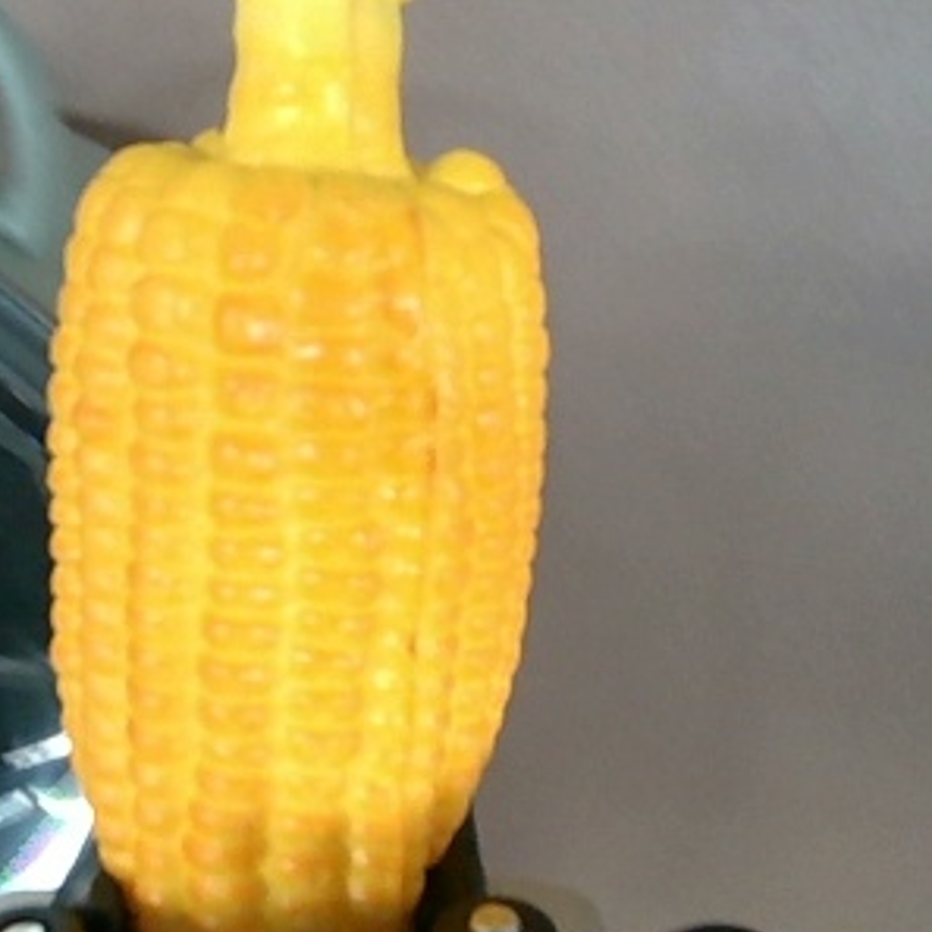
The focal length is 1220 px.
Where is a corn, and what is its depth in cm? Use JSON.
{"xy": [302, 563], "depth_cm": 10.6}
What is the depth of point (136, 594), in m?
0.11
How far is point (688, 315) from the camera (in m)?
0.31
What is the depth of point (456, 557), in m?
0.11
